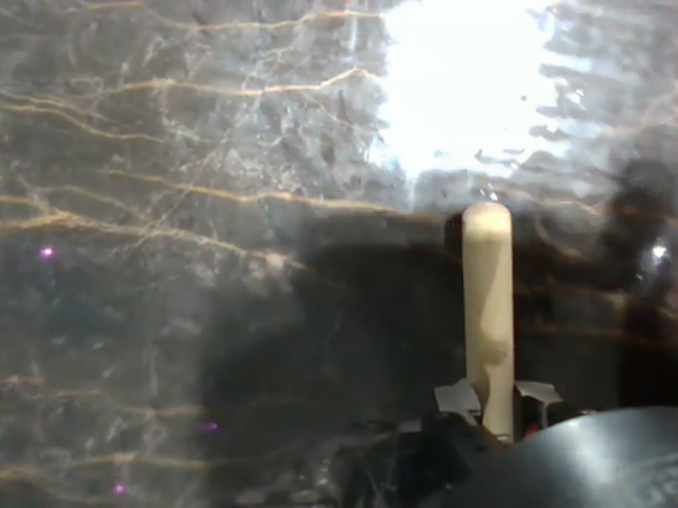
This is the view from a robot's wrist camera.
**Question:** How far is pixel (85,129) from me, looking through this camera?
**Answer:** From where the picture was taken, pixel (85,129) is about 24.1 cm away.

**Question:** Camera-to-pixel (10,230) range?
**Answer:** Pixel (10,230) lies at roughly 25.0 cm from the camera.

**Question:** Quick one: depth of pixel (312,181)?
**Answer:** The estimated depth of pixel (312,181) from the camera is 23.7 cm.

